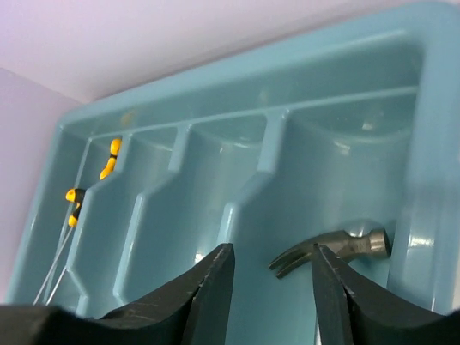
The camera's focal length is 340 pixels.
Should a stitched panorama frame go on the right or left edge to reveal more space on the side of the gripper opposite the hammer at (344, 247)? left
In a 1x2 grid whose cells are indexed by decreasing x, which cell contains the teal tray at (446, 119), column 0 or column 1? column 0
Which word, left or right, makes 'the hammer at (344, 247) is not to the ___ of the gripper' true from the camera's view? left
